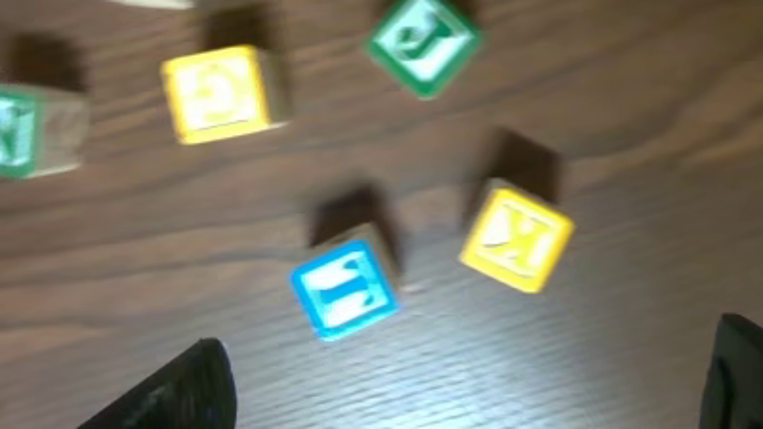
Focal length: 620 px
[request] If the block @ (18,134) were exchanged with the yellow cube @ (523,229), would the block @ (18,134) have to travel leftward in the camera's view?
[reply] no
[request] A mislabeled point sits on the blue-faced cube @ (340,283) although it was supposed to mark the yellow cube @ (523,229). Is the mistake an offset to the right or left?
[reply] left
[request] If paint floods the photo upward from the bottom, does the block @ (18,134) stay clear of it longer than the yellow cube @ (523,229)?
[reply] yes
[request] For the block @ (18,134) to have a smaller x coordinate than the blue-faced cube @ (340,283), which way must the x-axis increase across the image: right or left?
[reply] right
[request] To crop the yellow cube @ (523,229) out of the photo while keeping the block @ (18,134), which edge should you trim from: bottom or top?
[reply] bottom
